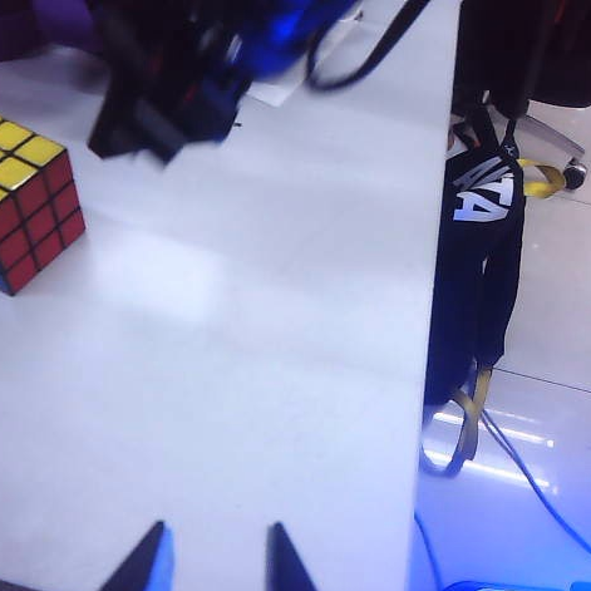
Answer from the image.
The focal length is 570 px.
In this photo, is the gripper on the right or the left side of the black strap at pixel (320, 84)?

left

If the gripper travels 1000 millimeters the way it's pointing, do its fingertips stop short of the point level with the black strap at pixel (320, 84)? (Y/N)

N

